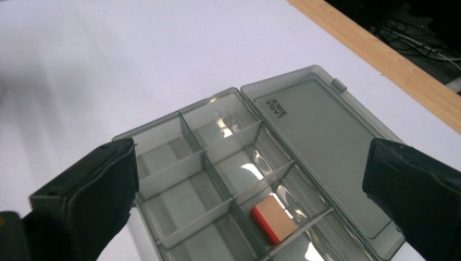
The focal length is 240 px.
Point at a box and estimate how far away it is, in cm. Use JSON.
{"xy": [274, 138], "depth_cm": 22.6}
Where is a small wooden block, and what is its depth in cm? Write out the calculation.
Pixel: (277, 225)
Opposite edges: (261, 228), (284, 211)
Apparent size = √((284 − 261)² + (228 − 211)²) = 29 px
True size ≈ 2.4 cm
Depth = focal length × true size / apparent size = 240 × 2.4 / 29 = 19.9 cm
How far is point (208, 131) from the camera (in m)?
0.26
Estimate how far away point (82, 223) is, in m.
0.06
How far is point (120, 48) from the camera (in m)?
0.32
